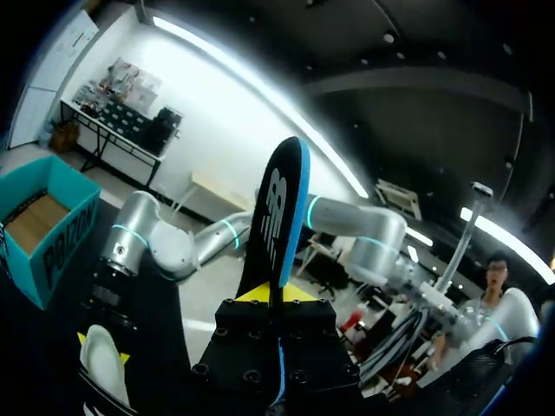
[INFO] camera-to-surface at 133,125 distance: 1.70 meters
[INFO] viewer distance to the surface at 234,135: 2.77 meters
[INFO] the surface at 406,127 depth estimate: 2.12 meters
[INFO] farthest of the surface at 355,263 and the surface at 145,156: the surface at 145,156
[INFO] the surface at 309,65 depth estimate: 2.24 meters
[INFO] the surface at 176,152 z distance from camera: 2.45 meters
